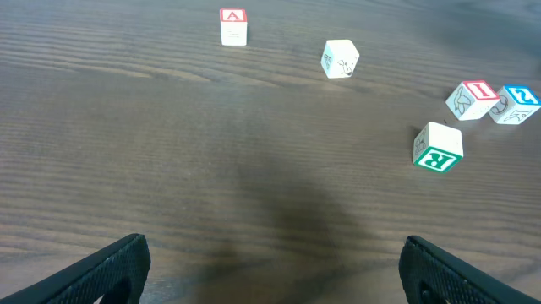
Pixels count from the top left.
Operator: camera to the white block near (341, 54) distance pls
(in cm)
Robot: Roughly 29.6 cm.
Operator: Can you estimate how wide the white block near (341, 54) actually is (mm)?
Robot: Roughly 41 mm.
